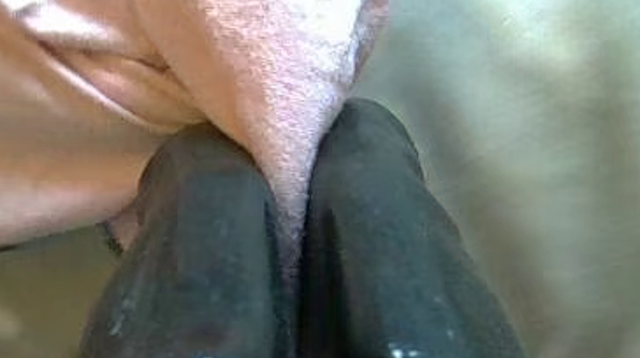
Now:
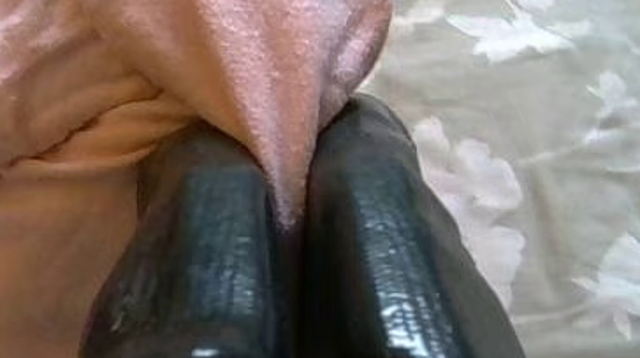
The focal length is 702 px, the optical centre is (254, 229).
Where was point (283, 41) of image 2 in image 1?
moved
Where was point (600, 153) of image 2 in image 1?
out of view
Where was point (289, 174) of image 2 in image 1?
moved
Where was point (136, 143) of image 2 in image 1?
moved
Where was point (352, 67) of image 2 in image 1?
on the gripper
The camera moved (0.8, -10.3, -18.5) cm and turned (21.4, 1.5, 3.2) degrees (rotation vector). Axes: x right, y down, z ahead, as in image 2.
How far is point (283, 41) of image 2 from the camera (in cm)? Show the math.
Same point in image 1: it moved, so can't triangulate
Estimated depth: about 7.7 cm
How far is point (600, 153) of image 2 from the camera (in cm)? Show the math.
Same point in image 1: out of view, so can't triangulate
Estimated depth: about 34.0 cm
